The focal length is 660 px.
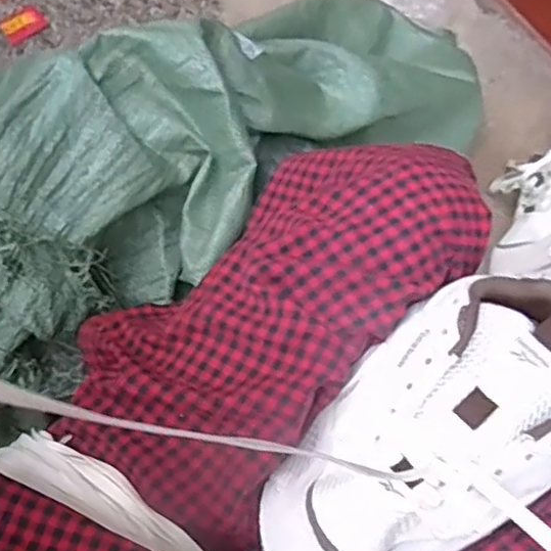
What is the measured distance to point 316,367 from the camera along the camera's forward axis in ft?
1.219

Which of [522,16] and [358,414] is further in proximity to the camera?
[522,16]

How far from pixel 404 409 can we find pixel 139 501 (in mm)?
159

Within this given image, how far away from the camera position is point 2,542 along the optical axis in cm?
29.8

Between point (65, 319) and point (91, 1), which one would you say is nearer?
point (65, 319)

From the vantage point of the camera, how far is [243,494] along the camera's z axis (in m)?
0.360

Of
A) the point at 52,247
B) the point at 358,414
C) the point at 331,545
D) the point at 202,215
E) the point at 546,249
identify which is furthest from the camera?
the point at 546,249

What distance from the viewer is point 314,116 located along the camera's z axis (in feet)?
2.222

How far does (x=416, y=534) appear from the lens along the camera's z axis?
1.180ft

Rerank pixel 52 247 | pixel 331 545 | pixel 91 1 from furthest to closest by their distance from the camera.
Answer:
pixel 91 1 > pixel 52 247 > pixel 331 545

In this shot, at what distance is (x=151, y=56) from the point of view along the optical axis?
0.545 meters

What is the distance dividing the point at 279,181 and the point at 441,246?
0.474ft

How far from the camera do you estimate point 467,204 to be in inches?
16.82

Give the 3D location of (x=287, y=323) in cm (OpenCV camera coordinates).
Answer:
(0.6, 2.8, 38.0)

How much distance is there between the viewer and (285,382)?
0.372 meters

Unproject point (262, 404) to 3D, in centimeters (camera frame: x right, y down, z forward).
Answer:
(-0.8, 7.2, 36.4)

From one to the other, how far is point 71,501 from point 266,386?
0.443 ft

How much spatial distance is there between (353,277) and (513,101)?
2.346 ft

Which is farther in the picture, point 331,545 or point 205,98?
point 205,98

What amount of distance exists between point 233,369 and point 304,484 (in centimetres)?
7.8

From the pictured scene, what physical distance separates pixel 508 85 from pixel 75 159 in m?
0.712

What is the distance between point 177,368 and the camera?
1.317ft

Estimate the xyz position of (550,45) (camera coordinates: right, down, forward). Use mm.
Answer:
(377, -315, 1045)
